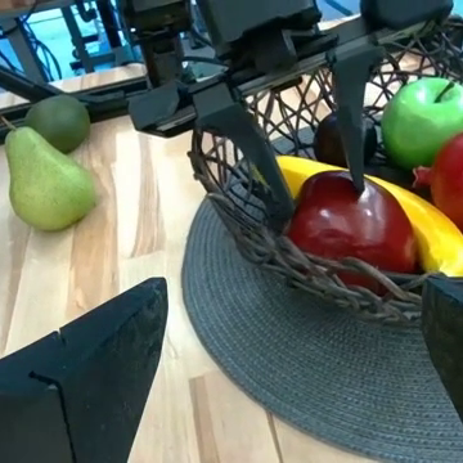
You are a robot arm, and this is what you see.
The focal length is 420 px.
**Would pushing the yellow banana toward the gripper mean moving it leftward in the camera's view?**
yes

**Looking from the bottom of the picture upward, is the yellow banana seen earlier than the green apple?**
yes

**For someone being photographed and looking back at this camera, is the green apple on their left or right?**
left

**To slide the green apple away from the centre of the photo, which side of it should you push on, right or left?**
left

